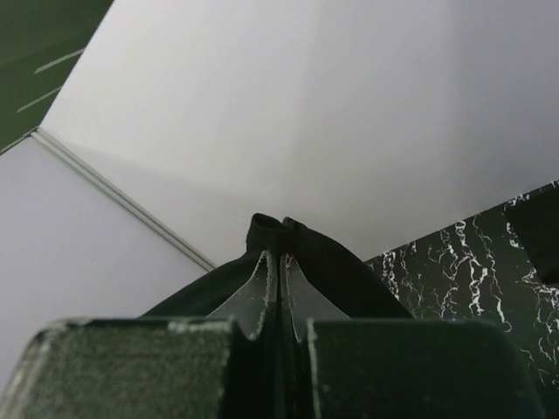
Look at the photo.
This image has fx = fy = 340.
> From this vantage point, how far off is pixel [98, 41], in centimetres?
I'd estimate 76.0 cm.
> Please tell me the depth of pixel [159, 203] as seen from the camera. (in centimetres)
The depth is 106.1 cm.
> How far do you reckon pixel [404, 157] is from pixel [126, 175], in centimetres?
78.1 cm
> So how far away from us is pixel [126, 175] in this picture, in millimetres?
The camera is 1010 mm from pixel [126, 175].
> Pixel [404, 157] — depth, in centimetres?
About 81.3 cm from the camera.
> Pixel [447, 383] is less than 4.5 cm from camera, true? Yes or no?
yes
